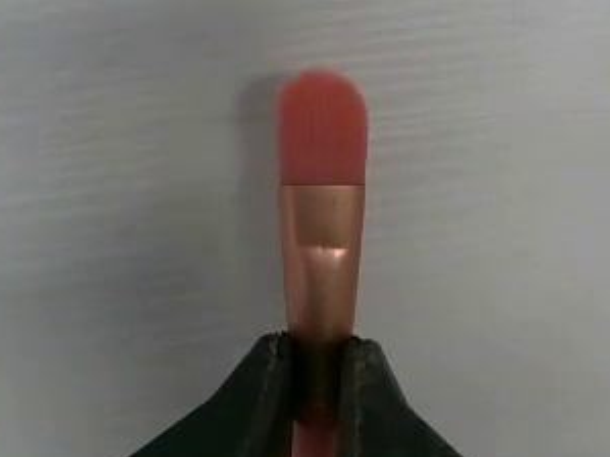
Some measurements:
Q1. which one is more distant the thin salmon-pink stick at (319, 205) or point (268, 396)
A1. The thin salmon-pink stick at (319, 205) lies farther out.

